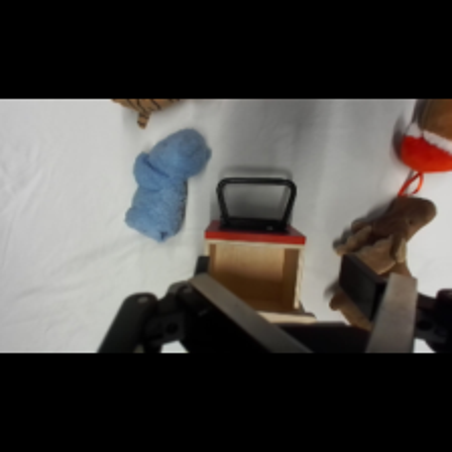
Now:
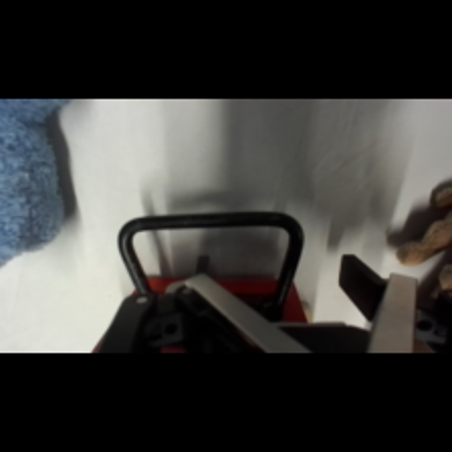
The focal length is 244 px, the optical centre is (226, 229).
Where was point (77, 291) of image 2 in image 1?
[173, 263]
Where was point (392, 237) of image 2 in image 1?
[334, 243]
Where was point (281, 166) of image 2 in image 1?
[284, 206]
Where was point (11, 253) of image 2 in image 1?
[174, 233]
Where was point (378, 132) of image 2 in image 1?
[325, 195]
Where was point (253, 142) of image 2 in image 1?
[272, 195]
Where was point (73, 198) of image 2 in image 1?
[185, 214]
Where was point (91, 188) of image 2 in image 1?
[195, 210]
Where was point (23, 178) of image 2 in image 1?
[182, 204]
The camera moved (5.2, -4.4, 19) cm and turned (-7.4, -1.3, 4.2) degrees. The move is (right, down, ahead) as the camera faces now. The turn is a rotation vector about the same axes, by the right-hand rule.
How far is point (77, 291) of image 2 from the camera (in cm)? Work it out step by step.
In image 1: (173, 263)
Lens distortion: small
Corrected for the turn = (173, 263) rotated by (7.4, 1.3, -4.2) degrees = (181, 235)
Shift in x = 181 − 77 = 104 px
Pixels from centre = 181 − 226 = -45 px
Depth = (focal length × move right − pixels from centre × move ahead) / shift = (244 × 5.2 − (-45) × 19) / 104 = (1268.8 − (-855)) / 104 = 2123.8 / 104 = 20.4 cm
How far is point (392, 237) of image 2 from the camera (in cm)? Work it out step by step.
In image 1: (334, 243)
Lens distortion: small
Corrected for the turn = (334, 243) rotated by (7.4, 1.3, -4.2) degrees = (341, 203)
Shift in x = 341 − 392 = -51 px
Pixels from centre = 341 − 226 = 115 px
Depth = (focal length × move right − pixels from centre × move ahead) / shift = (244 × 5.2 − 115 × 19) / (-51) = (1268.8 − 2185) / (-51) = -916.2 / (-51) = 18.0 cm
